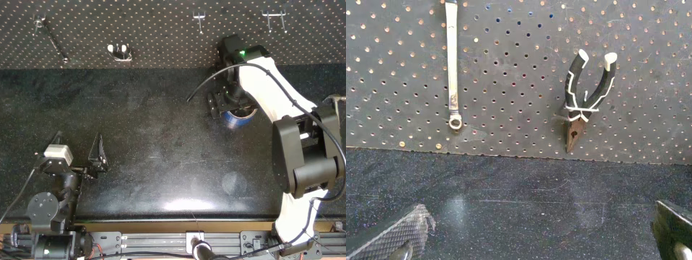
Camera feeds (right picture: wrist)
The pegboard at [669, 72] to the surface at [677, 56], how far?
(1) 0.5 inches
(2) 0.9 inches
(2) 0.9 inches
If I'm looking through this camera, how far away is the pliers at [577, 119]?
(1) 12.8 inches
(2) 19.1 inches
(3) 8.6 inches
(1) 12.8 inches
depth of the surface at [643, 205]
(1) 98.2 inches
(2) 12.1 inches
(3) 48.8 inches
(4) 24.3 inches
(2) 12.1 inches
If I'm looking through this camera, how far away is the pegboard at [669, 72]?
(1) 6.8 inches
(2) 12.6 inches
(2) 12.6 inches
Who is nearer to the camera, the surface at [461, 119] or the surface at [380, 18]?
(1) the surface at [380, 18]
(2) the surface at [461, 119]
(1) the surface at [380, 18]
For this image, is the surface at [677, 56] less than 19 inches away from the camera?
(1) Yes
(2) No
(1) Yes
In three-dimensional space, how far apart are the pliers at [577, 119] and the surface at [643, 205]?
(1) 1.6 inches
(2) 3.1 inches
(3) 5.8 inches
(3) 5.8 inches
